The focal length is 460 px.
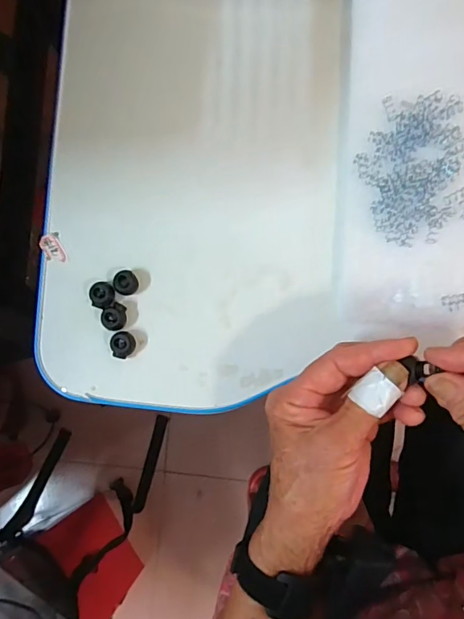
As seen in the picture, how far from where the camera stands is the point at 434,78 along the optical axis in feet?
1.127

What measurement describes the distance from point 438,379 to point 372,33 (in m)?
0.251

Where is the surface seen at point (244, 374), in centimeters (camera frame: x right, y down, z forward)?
(0.9, 5.0, 33.6)

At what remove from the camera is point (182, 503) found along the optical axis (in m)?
0.966

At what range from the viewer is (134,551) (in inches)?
37.01

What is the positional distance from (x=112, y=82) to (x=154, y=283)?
0.493ft

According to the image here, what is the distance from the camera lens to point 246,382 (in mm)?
334

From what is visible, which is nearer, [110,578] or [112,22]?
[112,22]

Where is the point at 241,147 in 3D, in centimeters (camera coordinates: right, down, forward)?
(0.8, -11.4, 36.2)

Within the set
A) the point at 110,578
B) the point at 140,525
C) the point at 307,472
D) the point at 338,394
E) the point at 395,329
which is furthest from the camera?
the point at 140,525

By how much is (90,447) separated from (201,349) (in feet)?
2.479

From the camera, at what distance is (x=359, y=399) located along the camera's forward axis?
0.262 m

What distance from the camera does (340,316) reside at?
33.2 cm

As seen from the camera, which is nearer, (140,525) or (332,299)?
(332,299)

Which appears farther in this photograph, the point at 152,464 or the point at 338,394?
the point at 152,464

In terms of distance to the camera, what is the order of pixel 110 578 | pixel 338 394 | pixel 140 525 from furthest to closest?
1. pixel 140 525
2. pixel 110 578
3. pixel 338 394

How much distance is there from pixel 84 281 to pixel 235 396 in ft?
0.459

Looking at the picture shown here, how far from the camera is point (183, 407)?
338 millimetres

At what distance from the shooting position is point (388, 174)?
33.3cm

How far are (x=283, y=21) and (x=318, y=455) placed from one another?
0.309 meters

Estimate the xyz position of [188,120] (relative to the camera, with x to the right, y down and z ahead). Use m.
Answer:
(-0.031, -0.135, 0.370)

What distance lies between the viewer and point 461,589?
331 millimetres

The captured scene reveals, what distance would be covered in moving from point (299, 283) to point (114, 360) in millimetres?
147
